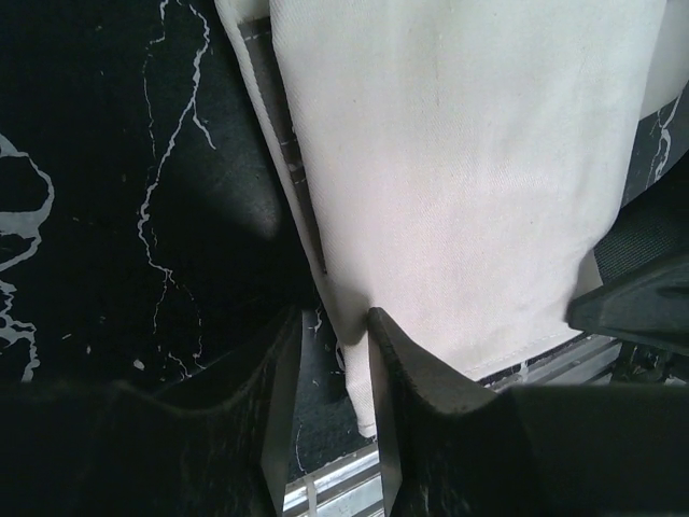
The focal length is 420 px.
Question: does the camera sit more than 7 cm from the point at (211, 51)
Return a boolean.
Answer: True

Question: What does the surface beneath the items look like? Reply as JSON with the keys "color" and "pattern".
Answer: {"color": "black", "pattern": "white marble-like veins"}

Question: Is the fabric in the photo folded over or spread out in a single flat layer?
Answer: Folded over

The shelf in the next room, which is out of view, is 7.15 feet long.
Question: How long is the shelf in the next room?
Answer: The shelf in the next room is 7.15 feet long.

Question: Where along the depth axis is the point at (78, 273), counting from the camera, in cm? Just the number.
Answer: 11.0

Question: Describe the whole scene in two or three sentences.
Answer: A folded piece of white cloth lies on a dark surface with white, marble-like veins. Black gripper fingers reach in from the bottom of the view near the cloth's edge. A metallic strip runs along the lower part of the surface, and another dark object is at the right.

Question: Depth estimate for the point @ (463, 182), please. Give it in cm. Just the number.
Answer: 15.9

